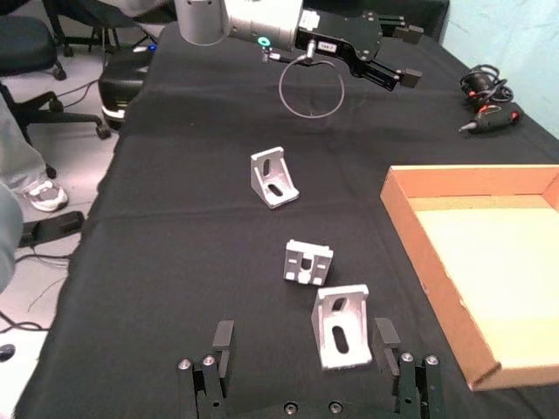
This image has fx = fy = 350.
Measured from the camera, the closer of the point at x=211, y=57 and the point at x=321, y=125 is the point at x=321, y=125.
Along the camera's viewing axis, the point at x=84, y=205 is 50.7 in out.
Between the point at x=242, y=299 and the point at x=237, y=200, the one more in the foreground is the point at x=242, y=299.
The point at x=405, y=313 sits 10.6 in from the camera.
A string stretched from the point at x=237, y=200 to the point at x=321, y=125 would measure 7.4 in.
